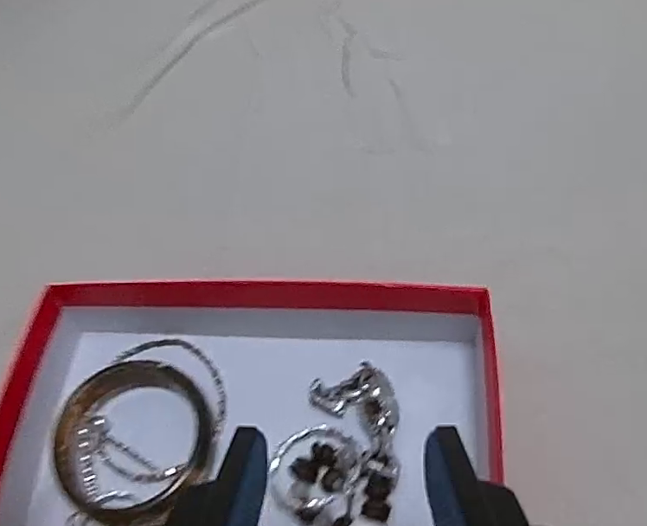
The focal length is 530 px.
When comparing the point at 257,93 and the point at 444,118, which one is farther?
the point at 257,93

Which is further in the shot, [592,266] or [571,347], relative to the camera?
[592,266]

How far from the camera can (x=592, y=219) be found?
0.886 ft

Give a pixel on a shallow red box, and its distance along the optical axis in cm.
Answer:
(266, 292), 21.6 cm

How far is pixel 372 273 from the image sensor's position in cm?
26.0

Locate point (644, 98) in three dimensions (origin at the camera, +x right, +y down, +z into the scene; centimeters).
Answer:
(24.7, -13.3, 34.6)

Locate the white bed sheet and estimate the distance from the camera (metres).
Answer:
(613, 151), 0.306 metres

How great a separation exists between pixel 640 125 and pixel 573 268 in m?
0.161

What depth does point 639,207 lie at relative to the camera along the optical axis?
0.272 meters

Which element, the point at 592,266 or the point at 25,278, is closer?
the point at 592,266

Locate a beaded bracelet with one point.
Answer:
(362, 498)

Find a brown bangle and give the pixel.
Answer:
(77, 402)

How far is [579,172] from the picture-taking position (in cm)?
29.5

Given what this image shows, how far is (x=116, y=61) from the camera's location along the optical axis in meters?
0.463

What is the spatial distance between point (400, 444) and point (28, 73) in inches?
21.35

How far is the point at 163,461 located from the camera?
205mm

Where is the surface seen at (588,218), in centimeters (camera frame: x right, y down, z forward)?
(14.7, -2.7, 27.0)

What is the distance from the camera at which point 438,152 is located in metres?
0.316

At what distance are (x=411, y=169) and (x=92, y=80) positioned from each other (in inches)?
12.70

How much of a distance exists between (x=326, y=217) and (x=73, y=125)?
0.827ft

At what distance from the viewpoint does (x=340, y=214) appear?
0.290 metres
